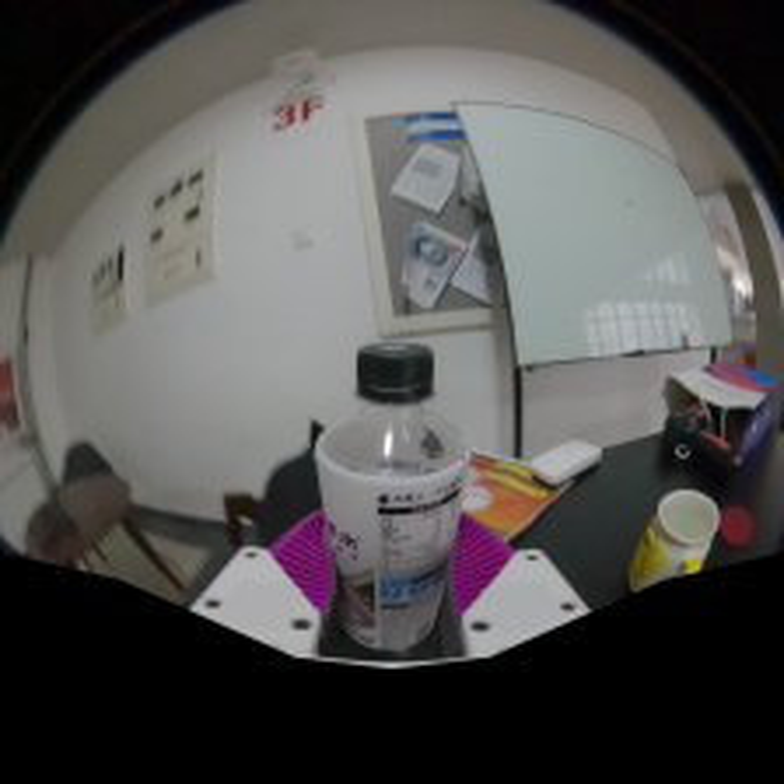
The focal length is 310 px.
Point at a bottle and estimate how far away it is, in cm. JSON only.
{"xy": [393, 470], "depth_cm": 9.1}
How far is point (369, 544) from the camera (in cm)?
9.8
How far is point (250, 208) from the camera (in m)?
1.068
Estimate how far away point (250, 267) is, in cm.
113.5
